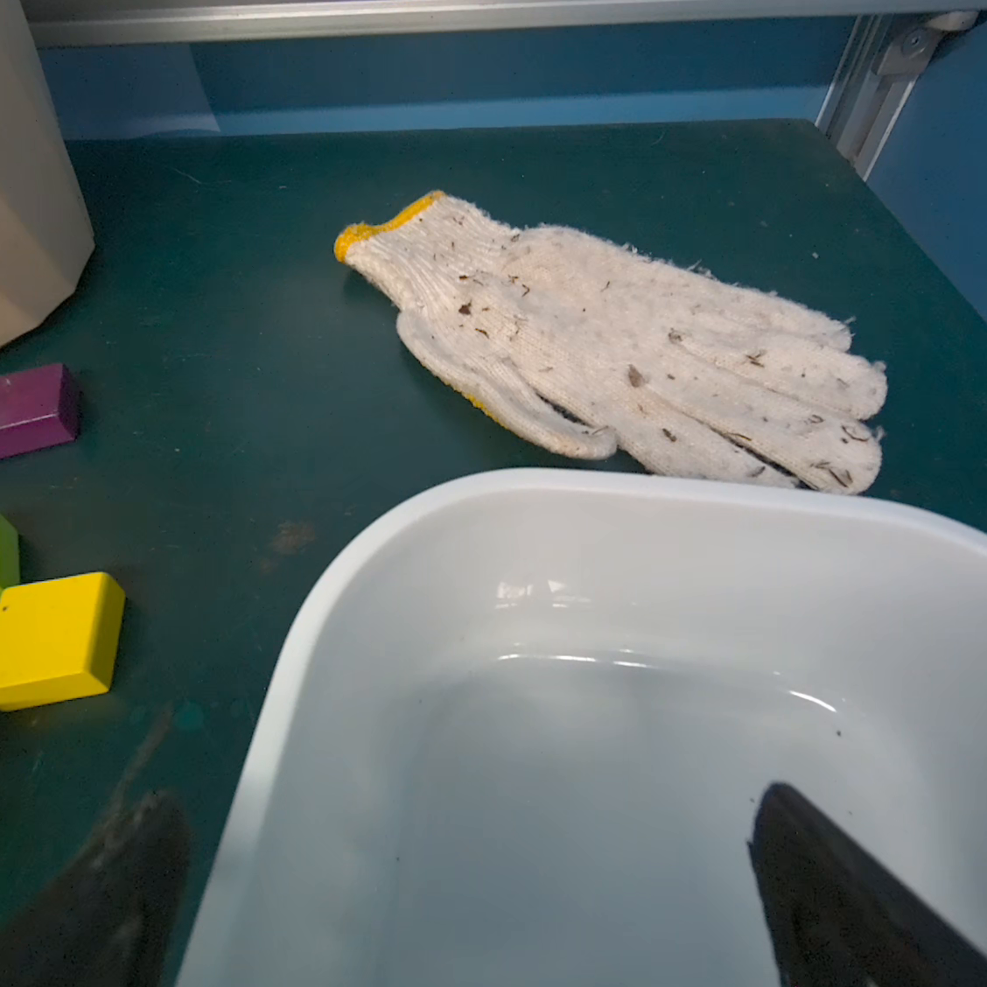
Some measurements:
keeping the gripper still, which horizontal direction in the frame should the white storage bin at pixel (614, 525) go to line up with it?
left
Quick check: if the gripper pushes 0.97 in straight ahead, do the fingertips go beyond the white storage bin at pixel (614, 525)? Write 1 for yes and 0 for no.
0
